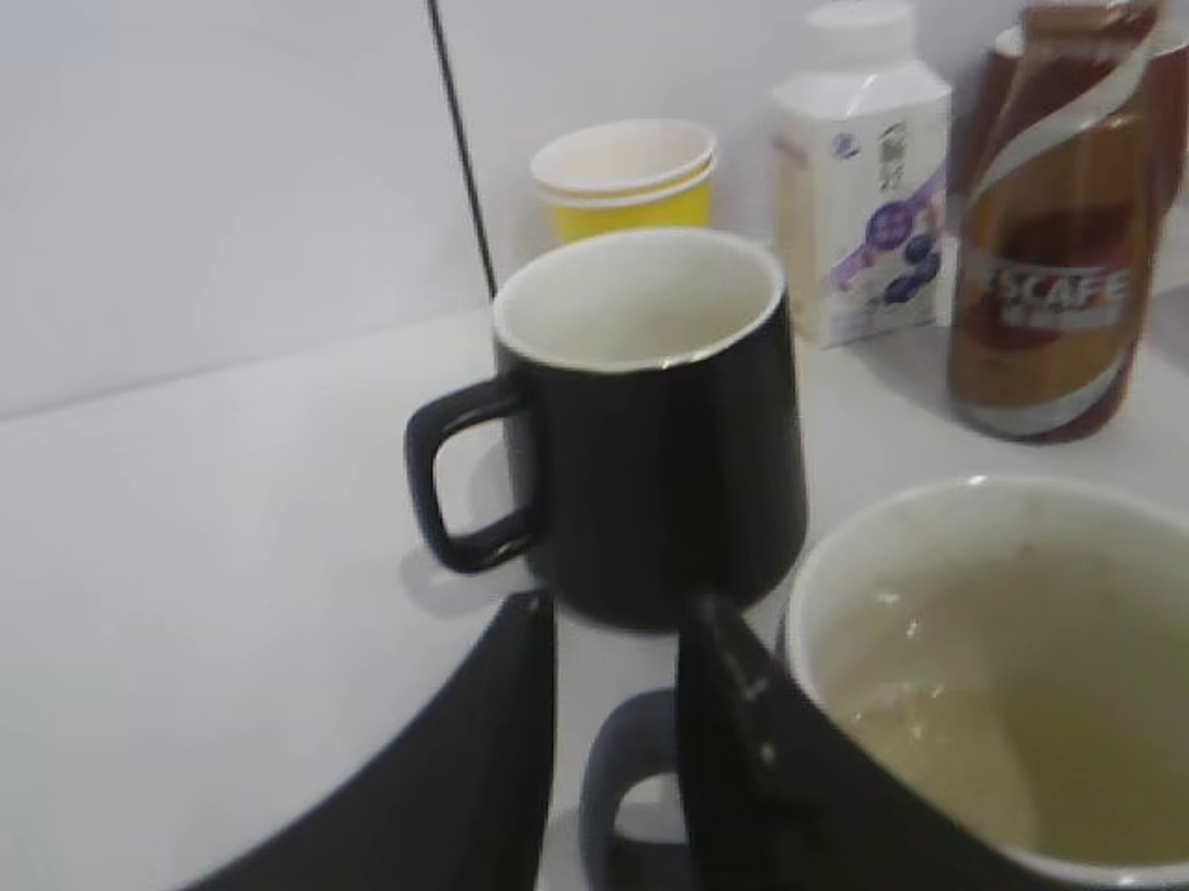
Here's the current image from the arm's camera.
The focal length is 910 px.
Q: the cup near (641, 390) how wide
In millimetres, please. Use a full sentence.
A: For the cup near (641, 390), the width is 104 millimetres.
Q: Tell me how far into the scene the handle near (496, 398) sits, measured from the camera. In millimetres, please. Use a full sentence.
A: Relative to the camera, the handle near (496, 398) sits at a depth of 237 millimetres.
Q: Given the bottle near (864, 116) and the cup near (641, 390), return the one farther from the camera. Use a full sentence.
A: Comparing the cup near (641, 390) and the bottle near (864, 116), the more distant object is the bottle.
